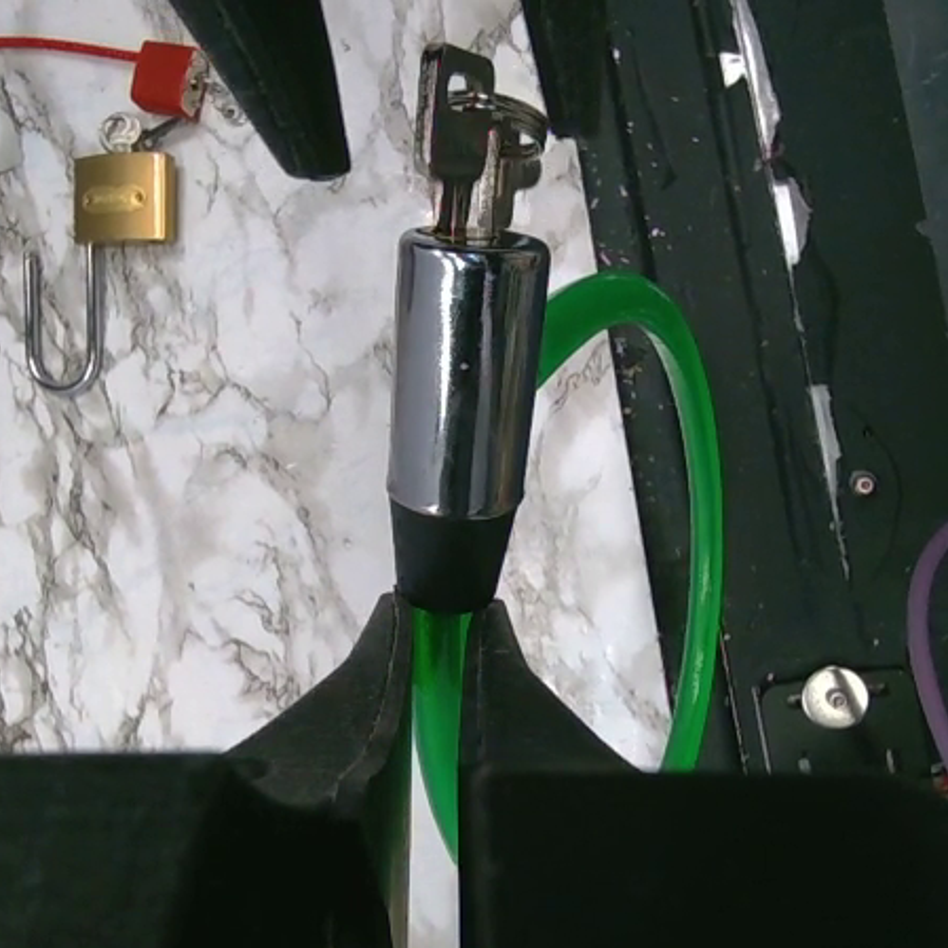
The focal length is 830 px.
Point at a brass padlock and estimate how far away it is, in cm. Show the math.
Pixel: (125, 188)
Edge pixels: (125, 153), (125, 241)
Size in pixels = 241 - 153 = 88 px
Actual size ≈ 4.6 cm
Depth = focal length × actual size / size in pixels = 830 × 4.6 / 88 = 43.4 cm
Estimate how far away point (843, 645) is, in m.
0.387
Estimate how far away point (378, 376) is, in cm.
42.6
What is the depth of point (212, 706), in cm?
45.2
